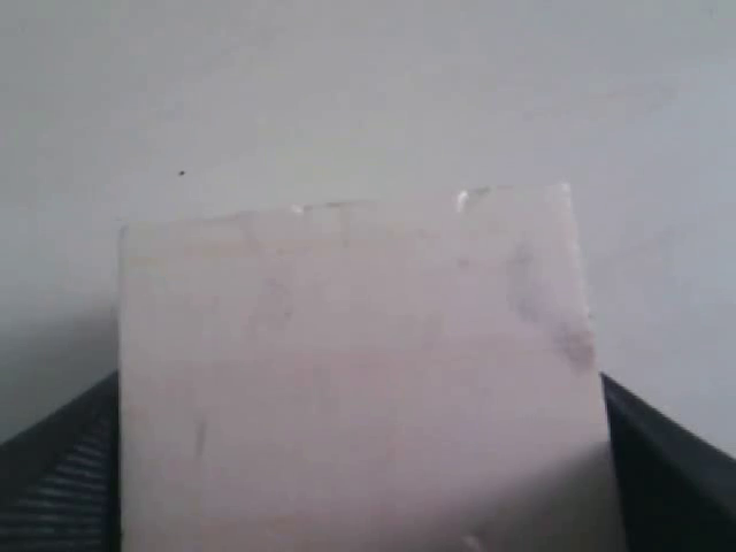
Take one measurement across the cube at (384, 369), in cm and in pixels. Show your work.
Actual size ~ 6.8 cm
Edge pixels: (119, 372), (597, 367)
Size in the image = sqrt((597 - 119)**2 + (372 - 367)**2) = 478 px
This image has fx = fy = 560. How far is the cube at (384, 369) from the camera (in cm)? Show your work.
Distance = focal length * actual size / size in the image = 560 * 6.8 / 478 = 8.0 cm
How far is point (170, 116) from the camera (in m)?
0.184
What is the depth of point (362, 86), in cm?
18.7
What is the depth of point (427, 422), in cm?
7.9
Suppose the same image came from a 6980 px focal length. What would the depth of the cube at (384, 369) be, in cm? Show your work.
Distance = focal length * actual size / size in the image = 6980 * 6.8 / 478 = 99.3 cm
